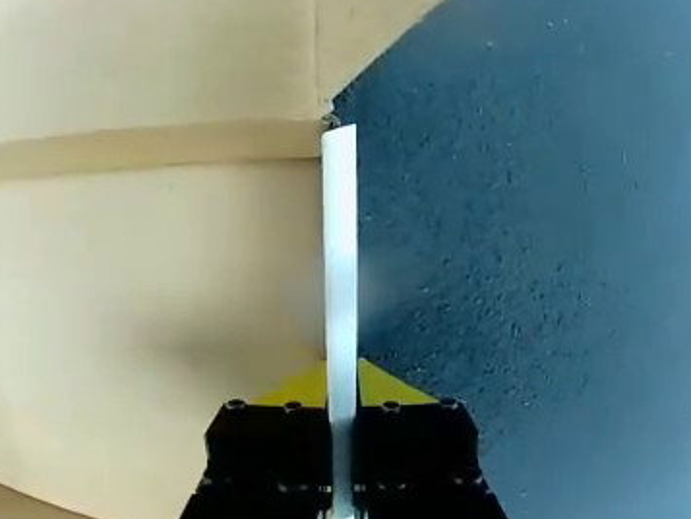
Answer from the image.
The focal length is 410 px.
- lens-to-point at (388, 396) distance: 8.5 cm
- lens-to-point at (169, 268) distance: 10.4 cm
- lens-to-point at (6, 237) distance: 10.0 cm
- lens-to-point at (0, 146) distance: 9.1 cm
